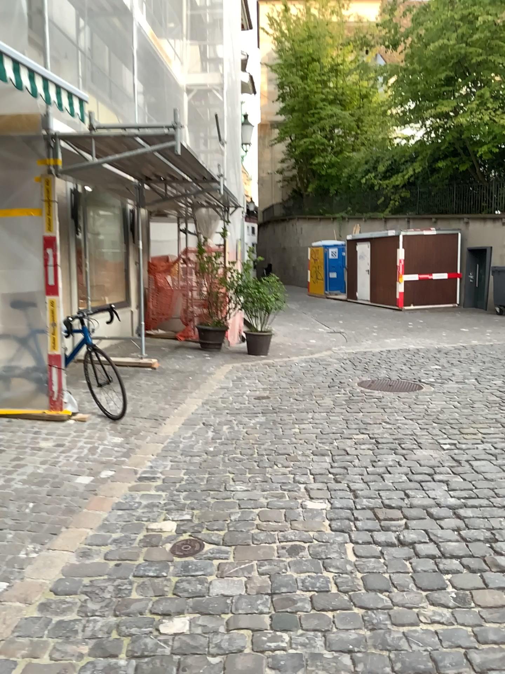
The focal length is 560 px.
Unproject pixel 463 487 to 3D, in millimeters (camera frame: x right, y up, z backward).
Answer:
(1299, -943, -3482)

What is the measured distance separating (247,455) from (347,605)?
1835mm

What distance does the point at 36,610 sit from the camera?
2.33m

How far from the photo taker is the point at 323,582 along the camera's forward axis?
2514 mm

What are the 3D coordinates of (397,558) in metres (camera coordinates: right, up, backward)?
(0.69, -1.07, -2.70)

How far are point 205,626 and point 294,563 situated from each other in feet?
1.94

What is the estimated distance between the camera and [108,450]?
415 cm

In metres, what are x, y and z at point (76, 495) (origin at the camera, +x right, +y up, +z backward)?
(-1.07, -0.97, -3.39)

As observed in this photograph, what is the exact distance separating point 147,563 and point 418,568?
127 cm

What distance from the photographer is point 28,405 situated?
16.2ft

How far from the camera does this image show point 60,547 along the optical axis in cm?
282

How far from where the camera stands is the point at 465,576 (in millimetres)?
2525

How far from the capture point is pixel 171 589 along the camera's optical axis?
2465mm

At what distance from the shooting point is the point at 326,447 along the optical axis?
168 inches

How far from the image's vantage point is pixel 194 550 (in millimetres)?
2797
